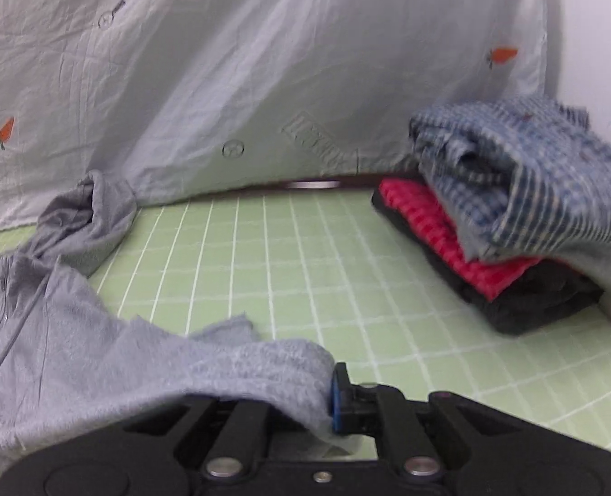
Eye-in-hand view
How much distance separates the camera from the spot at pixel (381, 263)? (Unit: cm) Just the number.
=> 37
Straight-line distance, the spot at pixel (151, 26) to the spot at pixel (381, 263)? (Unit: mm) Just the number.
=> 441
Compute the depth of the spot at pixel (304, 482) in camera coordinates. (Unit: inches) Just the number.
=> 2
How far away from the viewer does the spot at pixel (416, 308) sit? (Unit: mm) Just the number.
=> 307
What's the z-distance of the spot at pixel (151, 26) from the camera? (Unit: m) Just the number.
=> 0.36
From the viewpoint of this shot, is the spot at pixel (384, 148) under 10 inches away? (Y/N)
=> N
